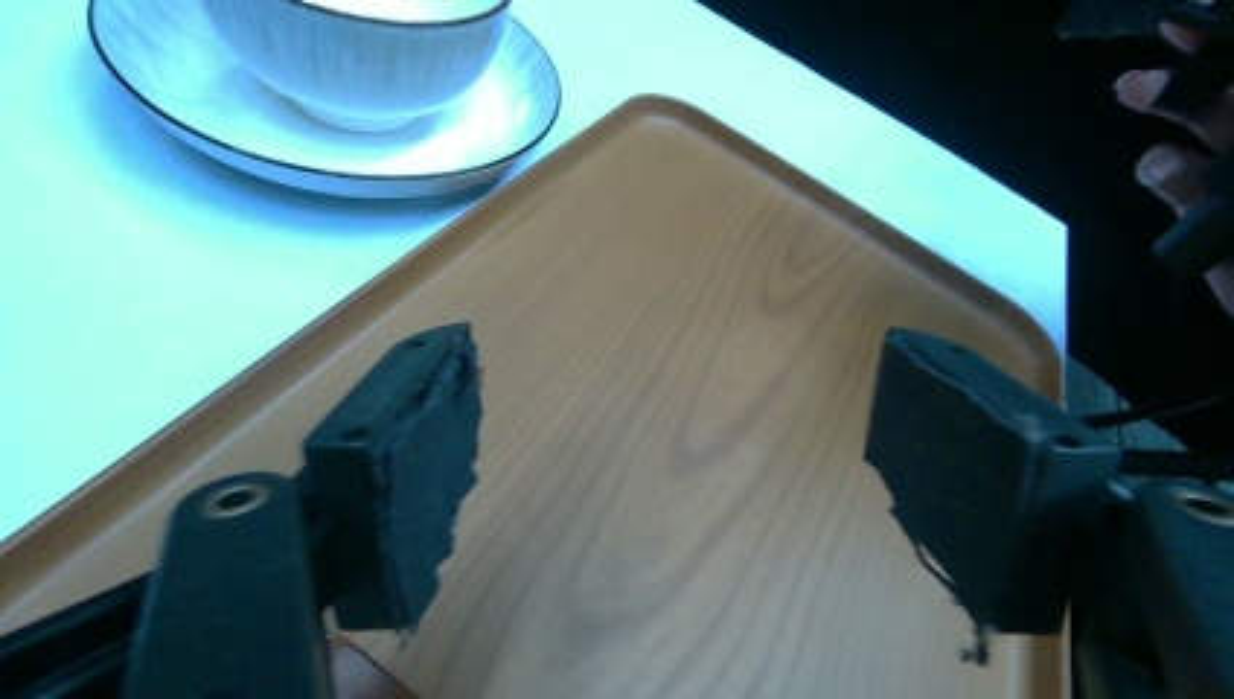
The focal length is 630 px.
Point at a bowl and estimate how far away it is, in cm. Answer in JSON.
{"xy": [371, 62], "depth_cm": 21.7}
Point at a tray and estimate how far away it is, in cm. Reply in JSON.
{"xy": [682, 563], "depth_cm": 19.9}
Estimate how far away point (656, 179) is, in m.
0.327
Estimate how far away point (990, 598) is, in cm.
7.6
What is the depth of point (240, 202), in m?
0.235
